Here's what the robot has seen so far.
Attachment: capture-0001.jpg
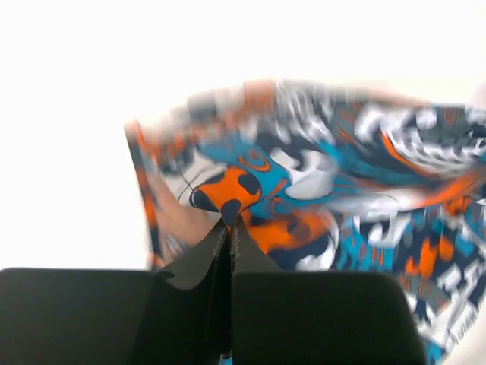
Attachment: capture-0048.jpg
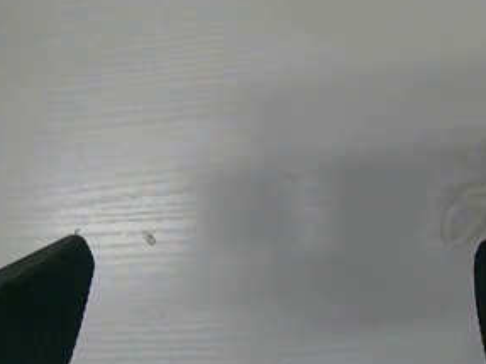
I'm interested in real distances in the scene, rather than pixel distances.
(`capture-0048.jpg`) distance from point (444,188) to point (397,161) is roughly 0.029 m
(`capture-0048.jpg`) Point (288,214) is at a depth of 0.341 m.
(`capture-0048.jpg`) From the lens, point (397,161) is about 0.339 m away.
